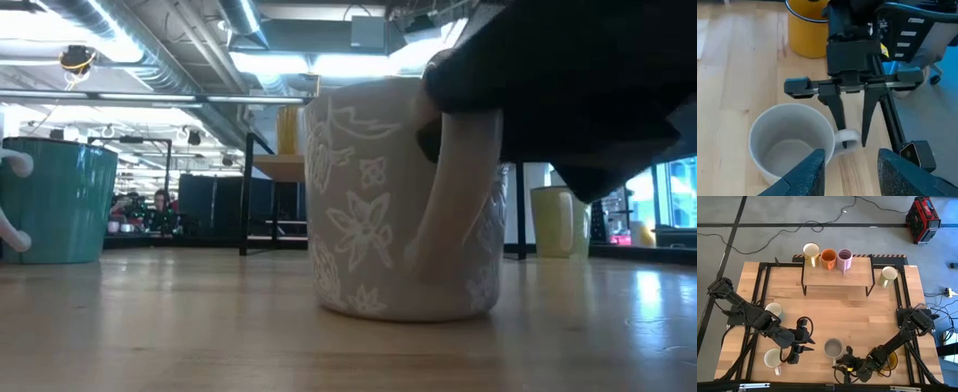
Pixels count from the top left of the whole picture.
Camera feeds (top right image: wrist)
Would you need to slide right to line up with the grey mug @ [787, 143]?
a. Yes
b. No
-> b.
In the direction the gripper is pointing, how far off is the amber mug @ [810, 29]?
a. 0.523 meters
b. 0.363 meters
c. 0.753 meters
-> b.
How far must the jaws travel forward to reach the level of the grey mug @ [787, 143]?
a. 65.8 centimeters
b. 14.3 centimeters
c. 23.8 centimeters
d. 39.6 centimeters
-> c.
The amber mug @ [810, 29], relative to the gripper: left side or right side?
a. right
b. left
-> b.
